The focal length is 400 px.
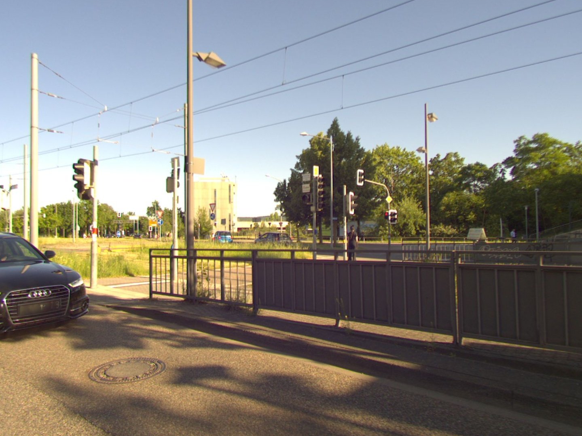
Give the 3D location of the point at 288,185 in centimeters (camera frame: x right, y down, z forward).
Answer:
(-38, -411, 5224)

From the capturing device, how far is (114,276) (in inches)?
474

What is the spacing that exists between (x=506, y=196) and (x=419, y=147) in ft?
39.0

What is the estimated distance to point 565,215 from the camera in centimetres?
5681

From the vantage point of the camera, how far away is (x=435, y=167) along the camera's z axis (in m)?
74.8

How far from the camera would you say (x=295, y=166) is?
51243 millimetres

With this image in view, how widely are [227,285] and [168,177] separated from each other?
3.68 meters

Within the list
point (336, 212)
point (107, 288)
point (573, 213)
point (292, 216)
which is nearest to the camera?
point (107, 288)

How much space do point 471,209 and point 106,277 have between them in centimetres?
6294

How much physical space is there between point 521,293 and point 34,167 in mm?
18258

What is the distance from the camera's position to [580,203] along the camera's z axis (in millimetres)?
55630

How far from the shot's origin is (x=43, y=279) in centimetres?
623

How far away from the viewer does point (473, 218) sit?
60771mm

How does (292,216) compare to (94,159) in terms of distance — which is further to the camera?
(292,216)

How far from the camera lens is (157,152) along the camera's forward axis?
850 inches

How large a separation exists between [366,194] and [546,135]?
37924mm

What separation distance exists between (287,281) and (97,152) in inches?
232

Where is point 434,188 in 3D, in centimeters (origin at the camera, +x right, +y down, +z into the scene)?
(2373, -477, 6910)

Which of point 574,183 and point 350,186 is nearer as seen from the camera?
point 350,186

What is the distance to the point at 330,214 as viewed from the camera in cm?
4118

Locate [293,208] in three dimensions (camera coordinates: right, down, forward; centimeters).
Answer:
(17, -95, 4193)

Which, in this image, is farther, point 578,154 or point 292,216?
point 578,154

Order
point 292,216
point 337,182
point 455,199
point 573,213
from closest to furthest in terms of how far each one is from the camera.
point 337,182, point 292,216, point 573,213, point 455,199
